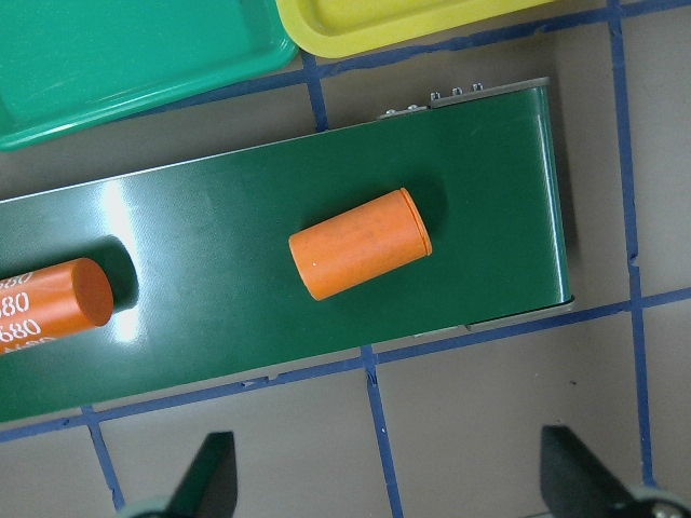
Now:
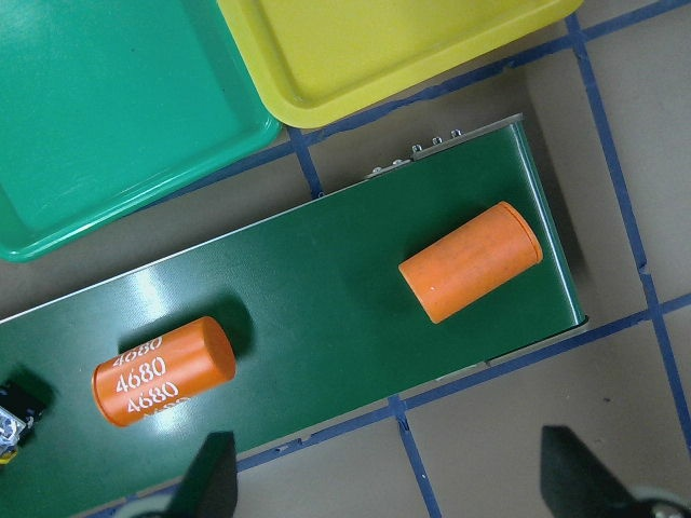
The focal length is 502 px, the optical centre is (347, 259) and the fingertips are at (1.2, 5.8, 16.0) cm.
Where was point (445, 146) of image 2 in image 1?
[464, 98]
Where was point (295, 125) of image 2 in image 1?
[311, 52]
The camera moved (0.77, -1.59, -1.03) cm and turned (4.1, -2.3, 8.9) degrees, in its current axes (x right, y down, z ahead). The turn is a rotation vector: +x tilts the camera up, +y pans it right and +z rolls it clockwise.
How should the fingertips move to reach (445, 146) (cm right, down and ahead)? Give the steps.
Match in image 1: (464, 98)
Lens distortion: small
With the camera's turn undone = (464, 98) rotated by (-4.1, 2.3, -8.9) degrees = (459, 118)
Shift in y = 118 − 146 = -28 px
Pixels from centre = 118 − 259 = -141 px
Depth = (focal length × move down − pixels from centre × move ahead) / shift = (502 × (-1.59) − (-141) × (-1.03)) / (-28) = (-798.18 − 145.23) / (-28) = -943.41 / (-28) = 33.7 cm
Right of the camera = (x − centre x) × depth / focal length = (445 − 347) × 33.7 / 502 = 6.6 cm
Down from the camera = (y − centre y) × depth / focal length = (146 − 259) × 33.7 / 502 = -7.6 cm
Offset = (right, down, depth) − fingertips = (6.6, -7.6, 33.7) − (1.2, 5.8, 16.0) = (5.4, -13.4, 17.7) cm
Between the fingers? no
